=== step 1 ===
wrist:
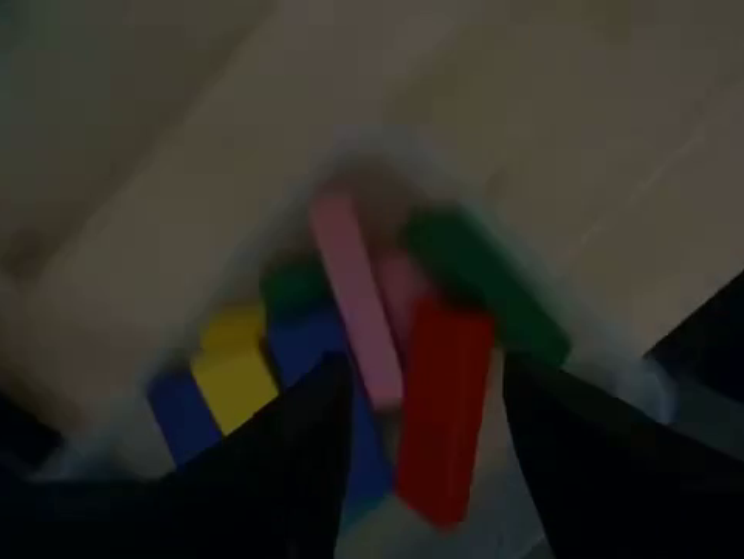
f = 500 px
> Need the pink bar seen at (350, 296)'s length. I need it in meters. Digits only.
0.072
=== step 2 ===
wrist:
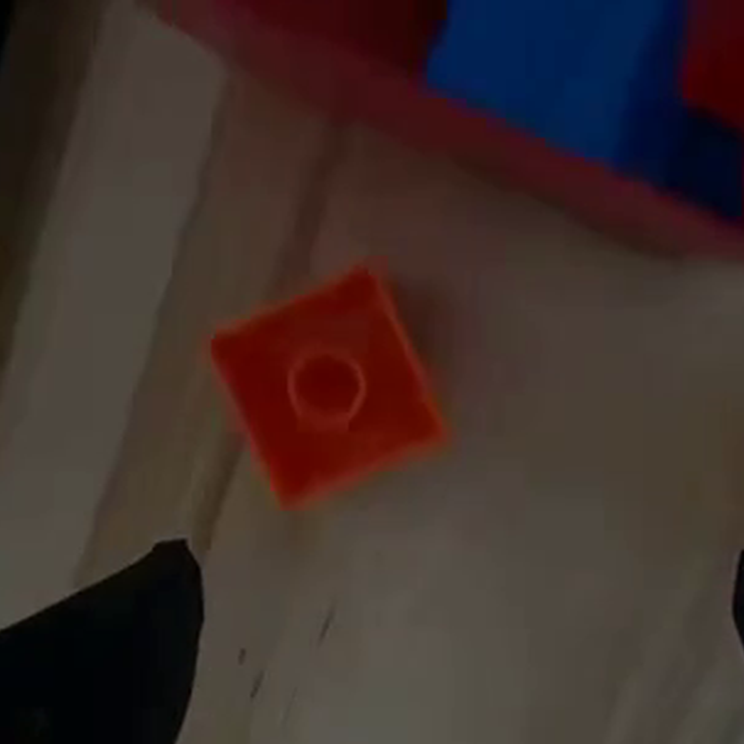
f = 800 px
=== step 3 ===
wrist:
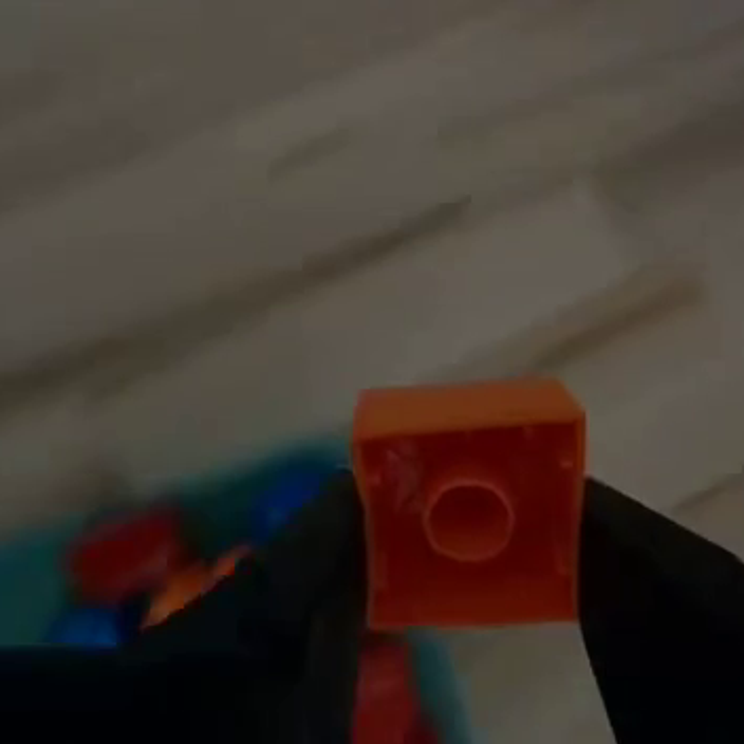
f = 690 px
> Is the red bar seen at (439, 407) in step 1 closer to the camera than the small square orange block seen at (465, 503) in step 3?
No.
